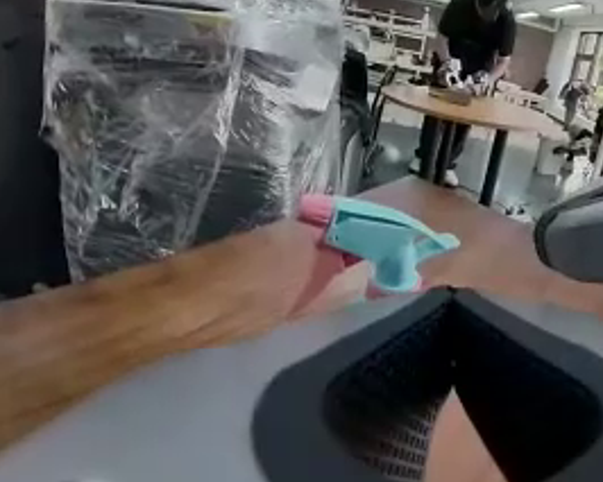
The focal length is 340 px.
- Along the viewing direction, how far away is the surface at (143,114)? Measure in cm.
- Its depth is about 52.3 cm.
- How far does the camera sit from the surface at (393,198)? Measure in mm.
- Approximately 615 mm.
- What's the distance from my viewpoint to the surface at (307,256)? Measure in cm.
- Depth: 46.5 cm.
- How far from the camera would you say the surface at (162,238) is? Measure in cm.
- Approximately 58.8 cm.
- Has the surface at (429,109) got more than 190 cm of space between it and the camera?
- no
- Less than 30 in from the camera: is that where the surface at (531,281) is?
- yes
